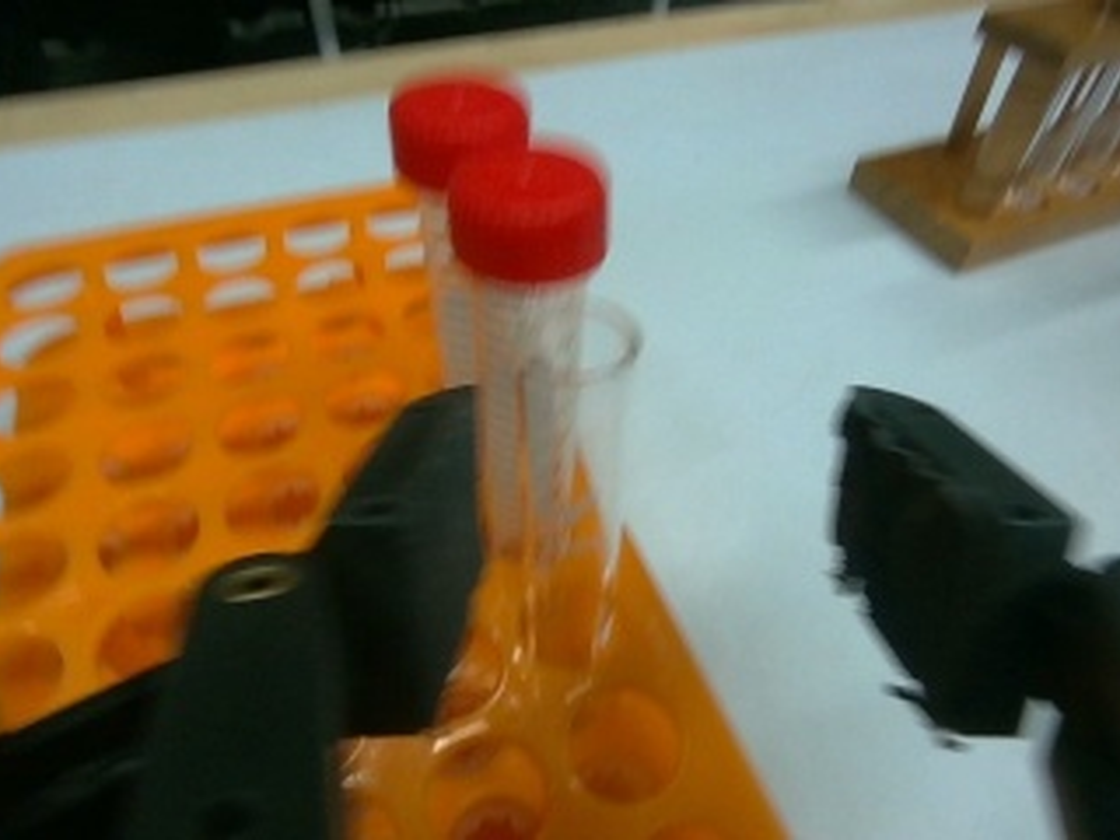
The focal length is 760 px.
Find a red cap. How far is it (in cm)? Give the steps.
Location: (460, 113)
Edges: (393, 134), (526, 134)
Apparent size = 526 - 393 = 133 px
Physical size ≈ 1.9 cm
Depth = focal length · physical size / apparent size = 760 · 1.9 / 133 = 10.9 cm
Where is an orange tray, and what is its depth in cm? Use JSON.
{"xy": [197, 358], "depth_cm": 17.6}
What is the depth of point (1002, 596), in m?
0.07
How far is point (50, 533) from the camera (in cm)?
14.1
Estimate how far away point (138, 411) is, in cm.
16.5
